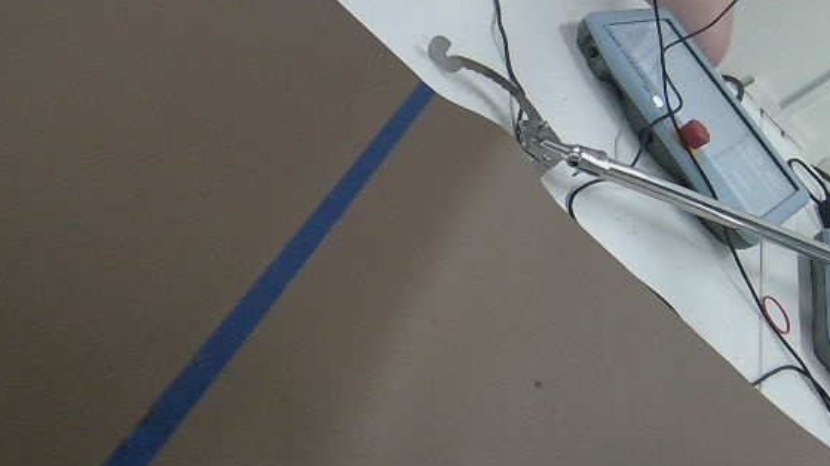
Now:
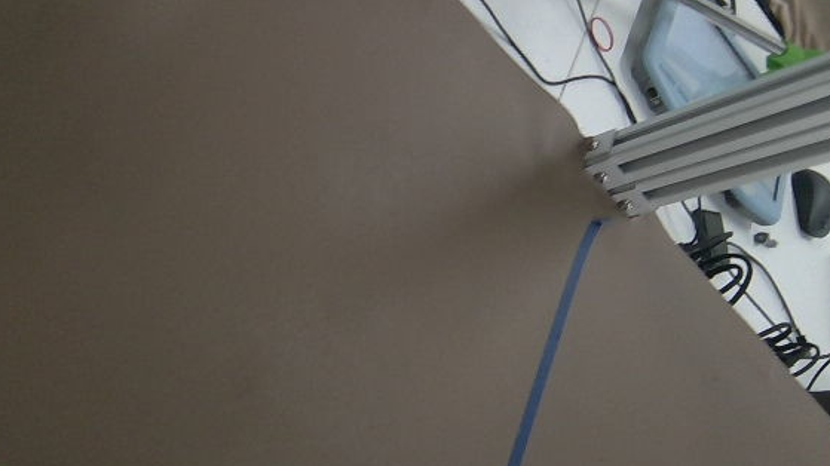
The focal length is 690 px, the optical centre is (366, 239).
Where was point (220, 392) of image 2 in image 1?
out of view
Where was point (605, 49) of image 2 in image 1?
[784, 332]
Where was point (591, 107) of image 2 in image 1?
[794, 406]
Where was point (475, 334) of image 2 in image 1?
out of view
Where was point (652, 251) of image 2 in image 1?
out of view
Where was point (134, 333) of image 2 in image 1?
out of view
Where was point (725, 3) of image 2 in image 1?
out of view
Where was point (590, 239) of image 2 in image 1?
out of view
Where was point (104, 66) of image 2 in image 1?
out of view
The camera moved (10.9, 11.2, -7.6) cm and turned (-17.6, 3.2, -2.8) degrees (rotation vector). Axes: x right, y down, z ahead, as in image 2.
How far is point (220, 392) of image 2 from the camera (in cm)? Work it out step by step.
Match in image 1: out of view, so can't triangulate
Estimated depth ≈ 31.8 cm
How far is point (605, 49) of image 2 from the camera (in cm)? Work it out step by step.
Match in image 1: (784, 332)
Lens distortion: small
Corrected for the turn = (784, 332) rotated by (17.6, -3.2, 2.8) degrees = (734, 138)
Disparity in x = 734 - 605 = 129 px
Pixels from centre = 734 - 366 = 368 px
Depth = (focal length × move right - pixels from centre × move ahead) / disparity = (690 × 10.9 - 368 × (-7.6)) / 129 = (7521 - (-2796.8)) / 129 = 10317.8 / 129 = 80.0 cm
